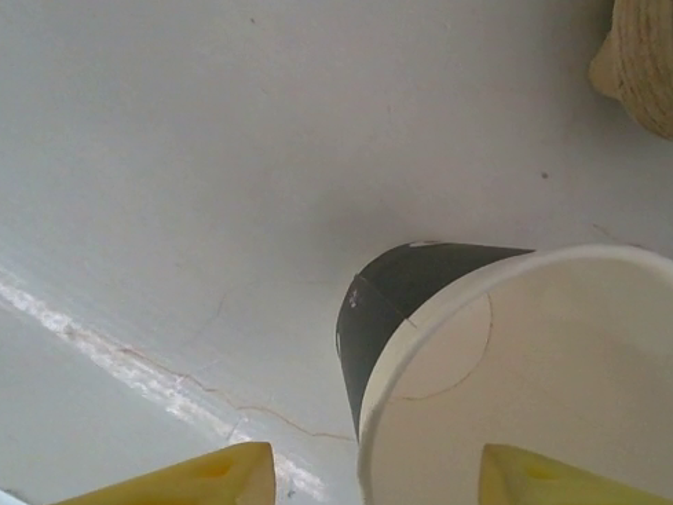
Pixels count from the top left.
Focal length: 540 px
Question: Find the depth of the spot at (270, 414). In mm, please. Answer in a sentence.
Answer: In camera coordinates, the spot at (270, 414) has a depth of 205mm.

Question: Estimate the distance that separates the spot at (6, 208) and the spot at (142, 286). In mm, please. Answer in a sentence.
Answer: The segment joining the spot at (6, 208) and the spot at (142, 286) has a length of 48mm.

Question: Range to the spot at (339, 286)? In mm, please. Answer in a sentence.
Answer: Looking through the camera, the spot at (339, 286) is about 203mm away.

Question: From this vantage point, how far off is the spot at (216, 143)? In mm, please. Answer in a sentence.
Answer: From where the picture was taken, the spot at (216, 143) is about 189mm away.

